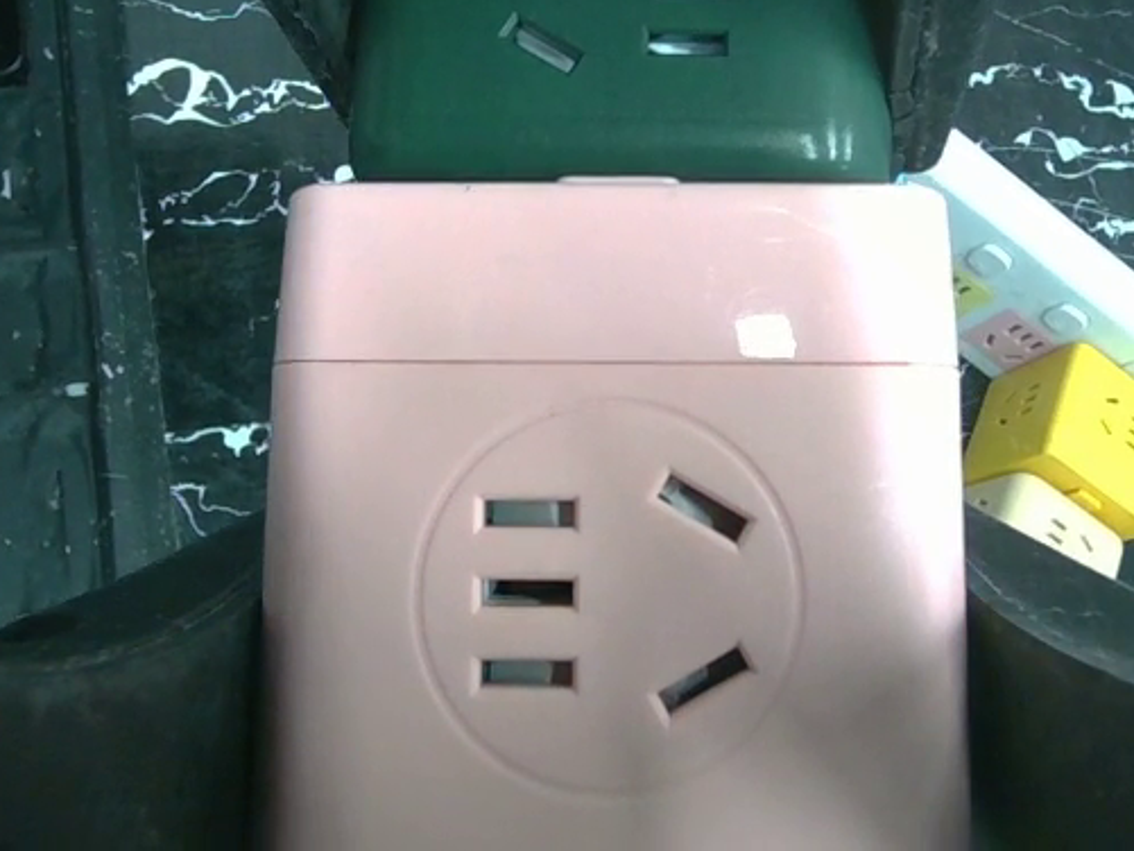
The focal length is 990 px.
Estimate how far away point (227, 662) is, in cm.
7.4
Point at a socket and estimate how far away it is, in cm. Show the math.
Location: (605, 630)
Edge pixels: (270, 516), (960, 516)
Apparent size = 960 - 270 = 690 px
Real size ~ 5.7 cm
Distance = focal length * real size / apparent size = 990 * 5.7 / 690 = 8.2 cm
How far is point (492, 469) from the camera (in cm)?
8.0
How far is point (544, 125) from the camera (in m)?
0.096
